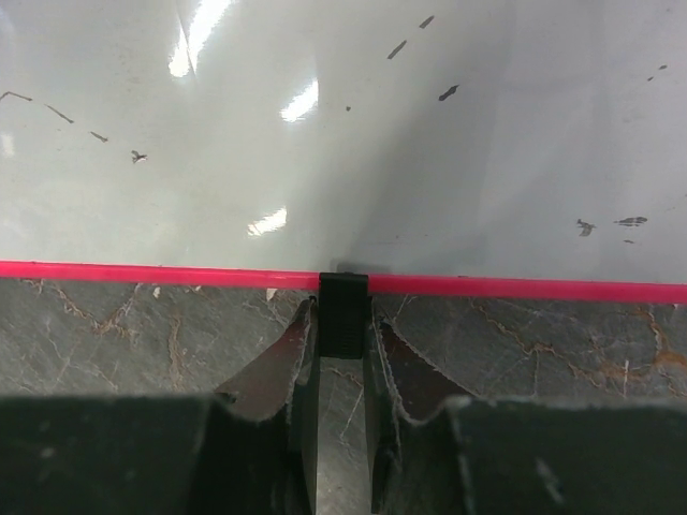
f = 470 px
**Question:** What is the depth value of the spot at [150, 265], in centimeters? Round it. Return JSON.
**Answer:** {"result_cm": 14}

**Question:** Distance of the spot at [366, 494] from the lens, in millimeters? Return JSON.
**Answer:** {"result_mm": 151}

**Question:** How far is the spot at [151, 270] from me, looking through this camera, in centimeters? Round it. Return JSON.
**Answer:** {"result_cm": 14}

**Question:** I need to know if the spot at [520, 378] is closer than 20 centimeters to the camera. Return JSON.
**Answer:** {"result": true}

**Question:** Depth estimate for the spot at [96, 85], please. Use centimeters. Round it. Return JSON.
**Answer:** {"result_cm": 13}

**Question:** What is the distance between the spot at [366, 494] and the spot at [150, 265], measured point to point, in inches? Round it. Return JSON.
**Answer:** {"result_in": 4}

